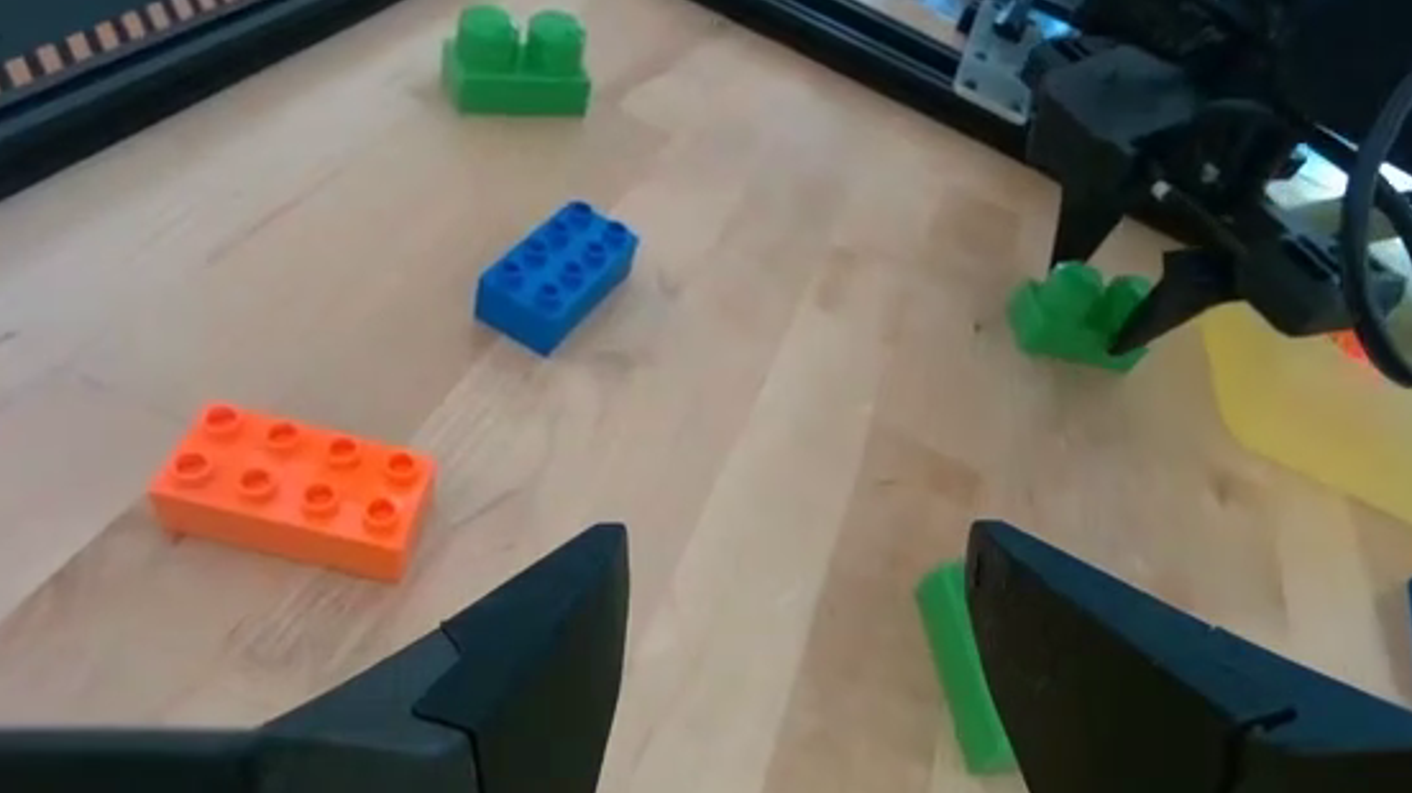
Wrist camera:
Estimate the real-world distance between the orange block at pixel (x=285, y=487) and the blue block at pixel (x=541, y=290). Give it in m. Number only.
0.109

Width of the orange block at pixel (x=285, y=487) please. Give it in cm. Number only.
3.5

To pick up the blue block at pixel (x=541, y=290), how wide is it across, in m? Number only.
0.033

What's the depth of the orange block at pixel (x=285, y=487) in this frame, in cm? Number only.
21.8

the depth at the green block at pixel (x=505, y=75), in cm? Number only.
37.4

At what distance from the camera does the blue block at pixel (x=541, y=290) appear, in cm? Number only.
28.9

